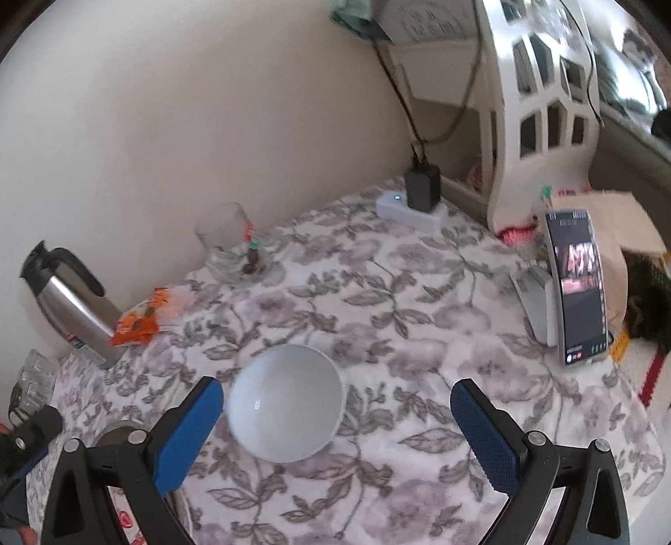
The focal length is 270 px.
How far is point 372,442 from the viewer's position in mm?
213

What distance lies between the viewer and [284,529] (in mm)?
165

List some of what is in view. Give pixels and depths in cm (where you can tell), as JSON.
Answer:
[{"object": "white bowl", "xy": [286, 412], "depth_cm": 24.7}, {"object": "phone", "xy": [578, 288]}, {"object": "white shelf", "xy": [547, 97]}, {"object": "drinking glass", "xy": [224, 239]}]

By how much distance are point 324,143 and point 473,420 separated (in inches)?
20.48

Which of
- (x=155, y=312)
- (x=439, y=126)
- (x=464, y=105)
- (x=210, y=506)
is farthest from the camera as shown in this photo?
(x=439, y=126)

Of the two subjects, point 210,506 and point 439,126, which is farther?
point 439,126

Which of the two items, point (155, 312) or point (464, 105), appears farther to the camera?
point (155, 312)

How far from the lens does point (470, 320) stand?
27.6 centimetres

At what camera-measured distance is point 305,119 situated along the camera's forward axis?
17.84 inches

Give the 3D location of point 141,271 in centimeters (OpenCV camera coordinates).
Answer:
(-41.6, -1.2, 48.3)

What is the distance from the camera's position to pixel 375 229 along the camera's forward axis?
0.432 metres

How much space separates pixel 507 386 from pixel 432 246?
220 mm

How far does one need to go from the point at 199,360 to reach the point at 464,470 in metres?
0.350

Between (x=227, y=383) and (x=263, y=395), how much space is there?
3.07 inches

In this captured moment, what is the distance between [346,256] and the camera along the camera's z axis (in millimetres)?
403

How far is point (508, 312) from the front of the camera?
26.9 centimetres

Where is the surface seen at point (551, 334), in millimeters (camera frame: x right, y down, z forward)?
(218, 56, 207)

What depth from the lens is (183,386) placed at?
0.309m
